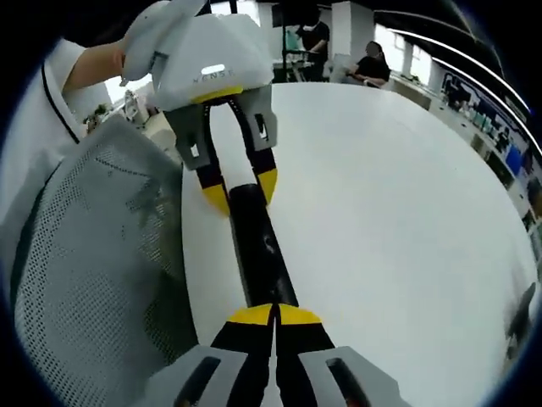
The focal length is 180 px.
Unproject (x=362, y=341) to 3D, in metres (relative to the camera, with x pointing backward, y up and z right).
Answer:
(-0.119, -0.115, 0.084)

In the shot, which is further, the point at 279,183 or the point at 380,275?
the point at 279,183

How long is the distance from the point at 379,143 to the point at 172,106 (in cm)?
37.2

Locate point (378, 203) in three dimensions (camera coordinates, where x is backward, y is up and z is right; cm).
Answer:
(-21.0, 1.6, 14.4)

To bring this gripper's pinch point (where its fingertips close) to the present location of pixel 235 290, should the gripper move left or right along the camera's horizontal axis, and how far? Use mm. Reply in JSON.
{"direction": "left", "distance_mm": 46}

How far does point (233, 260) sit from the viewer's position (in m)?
0.176

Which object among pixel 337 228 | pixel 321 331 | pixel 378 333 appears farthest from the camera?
pixel 337 228

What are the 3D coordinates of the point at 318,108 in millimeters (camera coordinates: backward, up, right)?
(-408, 291, 124)

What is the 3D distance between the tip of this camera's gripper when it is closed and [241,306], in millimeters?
52

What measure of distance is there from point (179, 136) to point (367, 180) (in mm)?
247

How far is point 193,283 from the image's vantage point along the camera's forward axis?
16.2cm

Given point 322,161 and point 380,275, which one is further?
point 322,161

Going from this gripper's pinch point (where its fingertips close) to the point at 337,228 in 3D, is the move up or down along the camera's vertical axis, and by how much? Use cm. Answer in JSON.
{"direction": "up", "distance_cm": 4.1}

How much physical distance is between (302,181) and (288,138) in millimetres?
118

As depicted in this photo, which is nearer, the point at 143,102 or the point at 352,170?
the point at 352,170

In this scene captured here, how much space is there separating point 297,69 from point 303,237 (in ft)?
7.087

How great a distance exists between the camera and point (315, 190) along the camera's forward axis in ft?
0.748

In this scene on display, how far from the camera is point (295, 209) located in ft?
0.695

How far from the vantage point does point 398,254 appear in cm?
16.6

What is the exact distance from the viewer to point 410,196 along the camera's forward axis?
0.708 ft

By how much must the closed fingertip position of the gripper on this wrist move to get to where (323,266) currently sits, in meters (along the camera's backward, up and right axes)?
(-0.040, 0.005, 0.039)

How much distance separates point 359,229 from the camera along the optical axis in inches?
7.49

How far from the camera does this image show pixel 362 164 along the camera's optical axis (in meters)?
0.258

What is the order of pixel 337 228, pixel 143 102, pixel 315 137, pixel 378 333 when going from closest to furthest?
pixel 378 333 < pixel 337 228 < pixel 315 137 < pixel 143 102

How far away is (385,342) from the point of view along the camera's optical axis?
113mm

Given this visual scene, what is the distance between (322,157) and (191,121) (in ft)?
0.685

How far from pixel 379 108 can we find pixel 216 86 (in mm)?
628
